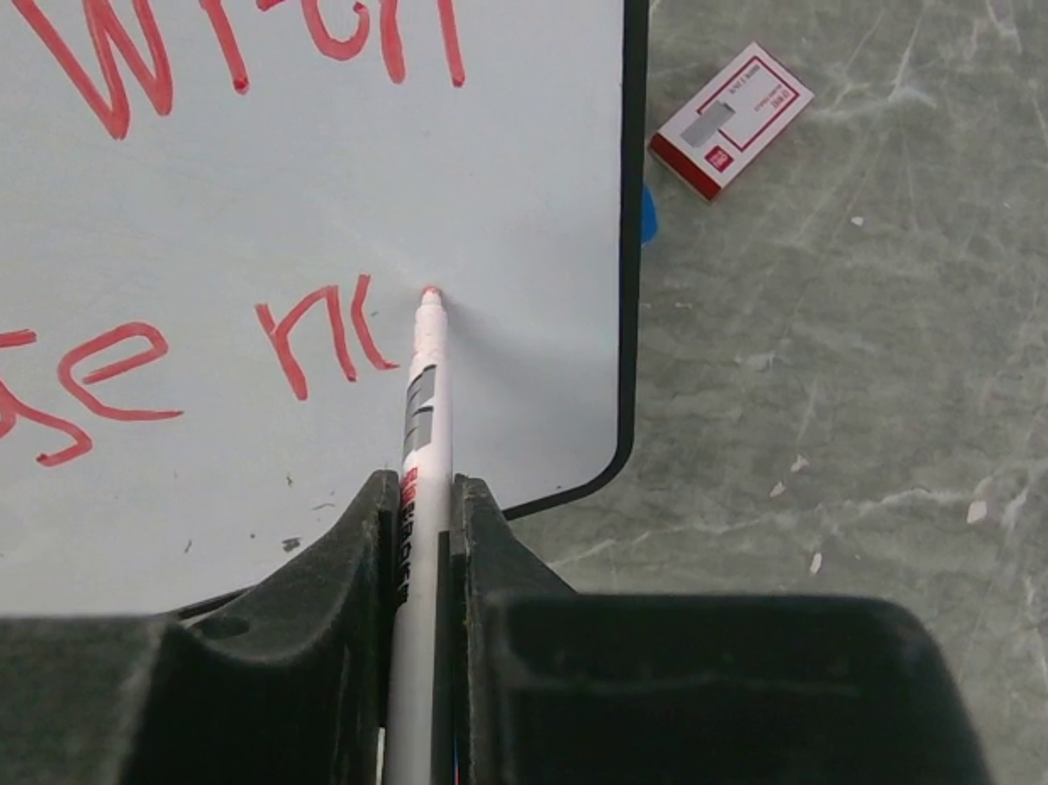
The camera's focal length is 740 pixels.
- To grasp the red-white box at pixel (746, 105), what opening width is needed? [mm]
- 36 mm
- Tell which is farther away: the whiteboard at pixel (56, 428) or the marker at pixel (416, 728).
- The whiteboard
- Could you estimate how far the red-white box at pixel (746, 105) is from the camera? [mm]
- 316 mm
